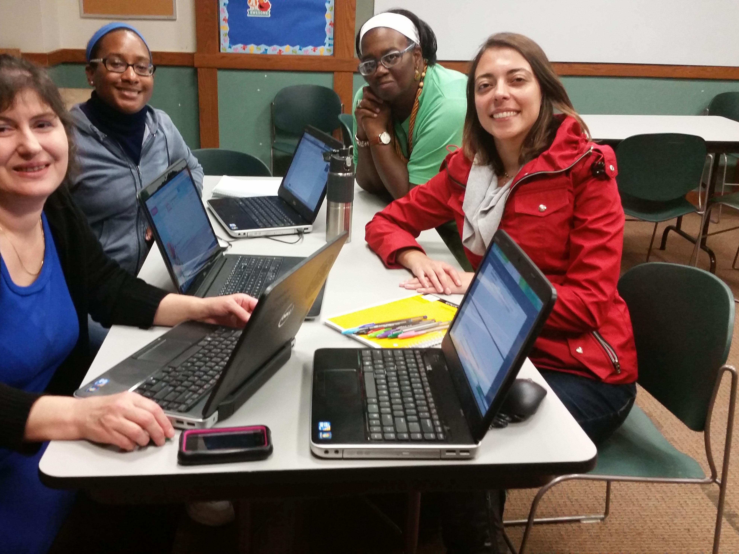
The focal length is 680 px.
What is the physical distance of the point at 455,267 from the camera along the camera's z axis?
1847 millimetres

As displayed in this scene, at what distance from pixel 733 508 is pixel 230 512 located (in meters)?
1.51

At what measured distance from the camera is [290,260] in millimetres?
1838

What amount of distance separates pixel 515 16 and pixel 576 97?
2.38ft

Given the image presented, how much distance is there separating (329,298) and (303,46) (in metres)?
3.47

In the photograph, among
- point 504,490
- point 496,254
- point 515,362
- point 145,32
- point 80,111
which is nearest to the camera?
point 515,362

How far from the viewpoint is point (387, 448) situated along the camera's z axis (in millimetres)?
994

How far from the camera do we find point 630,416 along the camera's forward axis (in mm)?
1695

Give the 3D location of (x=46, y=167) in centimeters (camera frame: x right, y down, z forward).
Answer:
(-61, -21, 124)

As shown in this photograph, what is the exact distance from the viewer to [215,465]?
3.15 ft

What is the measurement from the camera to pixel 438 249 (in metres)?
2.02

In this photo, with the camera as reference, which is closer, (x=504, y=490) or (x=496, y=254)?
(x=496, y=254)

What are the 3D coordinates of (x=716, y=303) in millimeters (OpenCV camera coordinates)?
(732, 56, 1480)

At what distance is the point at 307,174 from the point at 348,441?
1.37 m

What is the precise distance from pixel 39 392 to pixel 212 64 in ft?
12.3

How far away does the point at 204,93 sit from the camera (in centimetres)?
466

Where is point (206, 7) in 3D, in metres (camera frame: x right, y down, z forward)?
(-1.09, -1.80, 4.45)

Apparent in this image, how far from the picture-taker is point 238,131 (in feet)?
15.8

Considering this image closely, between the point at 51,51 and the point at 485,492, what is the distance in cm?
399

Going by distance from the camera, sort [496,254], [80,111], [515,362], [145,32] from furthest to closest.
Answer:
1. [145,32]
2. [80,111]
3. [496,254]
4. [515,362]

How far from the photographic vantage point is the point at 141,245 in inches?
78.5

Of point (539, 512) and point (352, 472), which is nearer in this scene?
point (352, 472)
